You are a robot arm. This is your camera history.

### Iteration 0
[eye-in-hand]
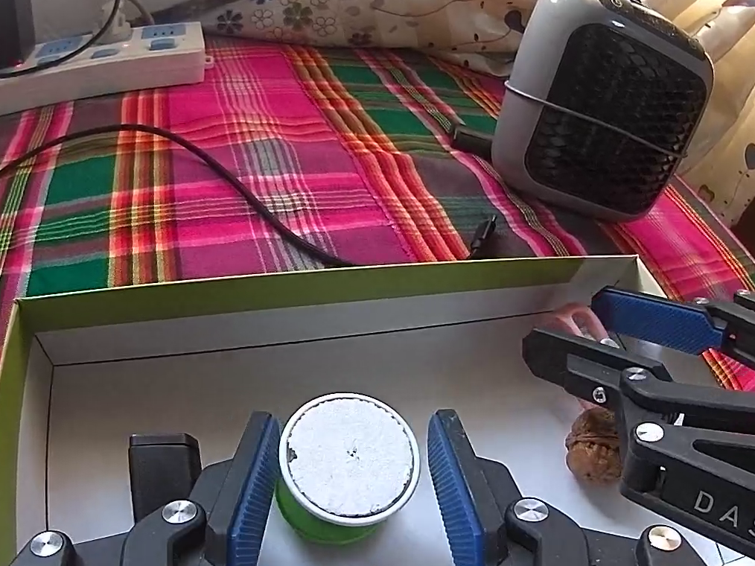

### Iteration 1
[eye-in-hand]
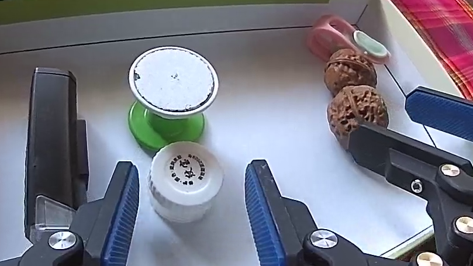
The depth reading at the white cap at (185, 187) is twelve centimetres.

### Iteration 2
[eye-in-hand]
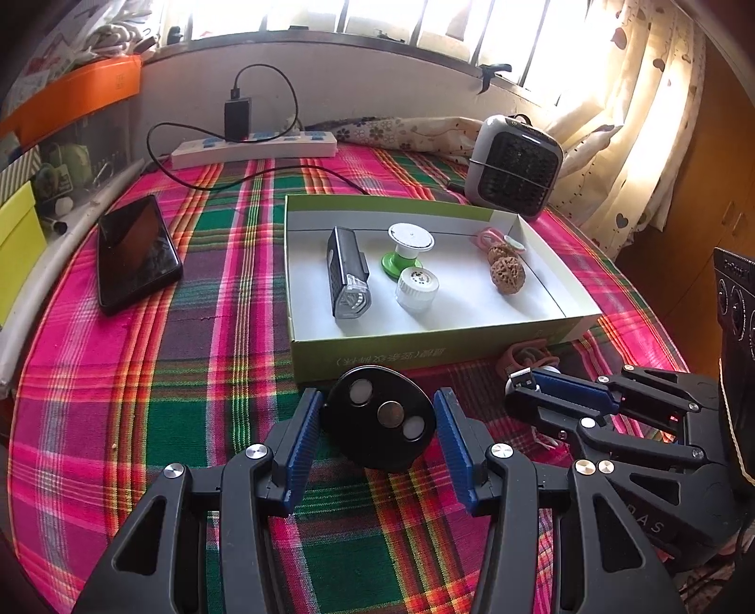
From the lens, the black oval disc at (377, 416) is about eleven centimetres away.
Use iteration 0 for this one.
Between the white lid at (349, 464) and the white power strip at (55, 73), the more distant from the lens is the white power strip.
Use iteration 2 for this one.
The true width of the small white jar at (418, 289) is three centimetres.
